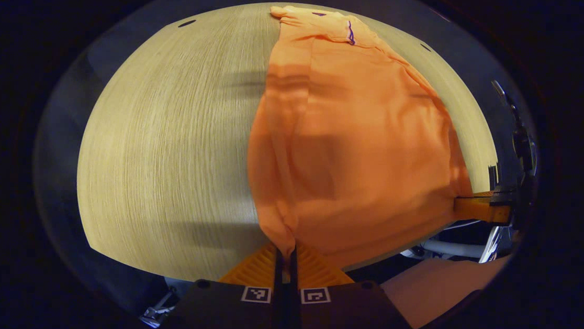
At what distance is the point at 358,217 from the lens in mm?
140

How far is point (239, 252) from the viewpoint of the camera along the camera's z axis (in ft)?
0.417

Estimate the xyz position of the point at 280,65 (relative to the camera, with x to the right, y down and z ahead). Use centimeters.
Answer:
(-1.2, -13.5, 16.8)

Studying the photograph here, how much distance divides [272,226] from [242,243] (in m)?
0.038

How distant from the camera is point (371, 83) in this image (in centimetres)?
18.4

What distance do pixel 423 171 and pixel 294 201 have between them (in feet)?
0.559

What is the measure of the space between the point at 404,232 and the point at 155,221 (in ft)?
0.902

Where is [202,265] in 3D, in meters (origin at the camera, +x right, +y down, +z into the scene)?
(-0.087, 0.111, 0.117)

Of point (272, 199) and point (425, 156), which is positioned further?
point (425, 156)

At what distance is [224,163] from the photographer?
0.463 ft

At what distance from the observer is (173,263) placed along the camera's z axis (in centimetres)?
11.1

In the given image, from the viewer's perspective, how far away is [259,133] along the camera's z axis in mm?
145

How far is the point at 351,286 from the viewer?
0.059 meters

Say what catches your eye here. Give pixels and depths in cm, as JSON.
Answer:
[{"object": "orange cotton shirt", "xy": [359, 148], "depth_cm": 15.6}, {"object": "pale wood-grain table", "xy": [171, 153], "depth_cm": 13.5}]

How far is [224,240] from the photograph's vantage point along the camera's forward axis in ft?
0.417

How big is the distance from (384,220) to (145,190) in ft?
0.825
